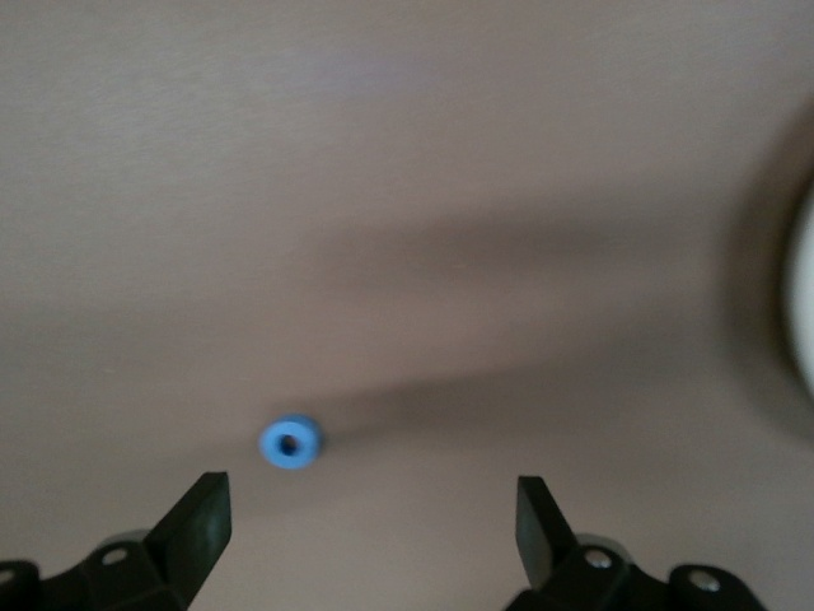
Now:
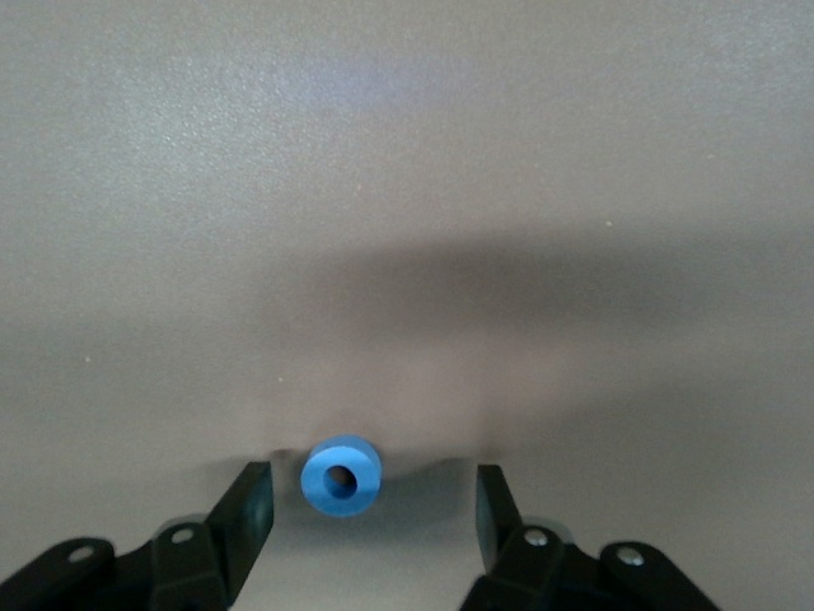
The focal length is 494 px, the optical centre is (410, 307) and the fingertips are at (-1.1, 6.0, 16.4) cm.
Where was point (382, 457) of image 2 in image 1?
[320, 428]
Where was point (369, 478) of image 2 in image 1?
[312, 441]
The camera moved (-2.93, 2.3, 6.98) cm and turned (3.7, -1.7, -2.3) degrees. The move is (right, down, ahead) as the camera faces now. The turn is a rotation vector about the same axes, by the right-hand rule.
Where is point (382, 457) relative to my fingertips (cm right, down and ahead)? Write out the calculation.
In image 1: (320, 428)
Lens distortion: small
Without the rotation = (320, 428) rotated by (-3.7, 1.7, 2.3) degrees = (328, 458)
Shift in x = 328 - 382 = -54 px
Pixels from centre = 328 - 410 = -82 px
Depth = (focal length × move right - pixels from centre × move ahead) / shift = (494 × (-2.93) - (-82) × 6.98) / (-54) = (-1447.42 - (-572.36)) / (-54) = -875.06 / (-54) = 16.2 cm
Right of the camera = (x - centre x) × depth / focal length = (382 - 410) × 16.2 / 494 = -0.9 cm
Down from the camera = (y - centre y) × depth / focal length = (457 - 307) × 16.2 / 494 = 4.9 cm
From the fingertips = (right, down, depth) - fingertips = (-0.9, 4.9, 16.2) - (-1.1, 6.0, 16.4) = (0.2, -1.1, -0.2) cm
Would closing now pinch that exact spot? maybe
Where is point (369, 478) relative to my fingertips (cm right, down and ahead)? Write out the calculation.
In image 1: (312, 441)
Lens distortion: small
Without the rotation = (312, 441) rotated by (-3.7, 1.7, 2.3) degrees = (319, 471)
Shift in x = 319 - 369 = -50 px
Pixels from centre = 319 - 410 = -91 px
Depth = (focal length × move right - pixels from centre × move ahead) / shift = (494 × (-2.93) - (-91) × 6.98) / (-50) = (-1447.42 - (-635.18)) / (-50) = -812.24 / (-50) = 16.2 cm
Right of the camera = (x - centre x) × depth / focal length = (369 - 410) × 16.2 / 494 = -1.3 cm
Down from the camera = (y - centre y) × depth / focal length = (478 - 307) × 16.2 / 494 = 5.6 cm
From the fingertips = (right, down, depth) - fingertips = (-1.3, 5.6, 16.2) - (-1.1, 6.0, 16.4) = (-0.2, -0.4, -0.2) cm
Would closing now pinch that exact spot? yes
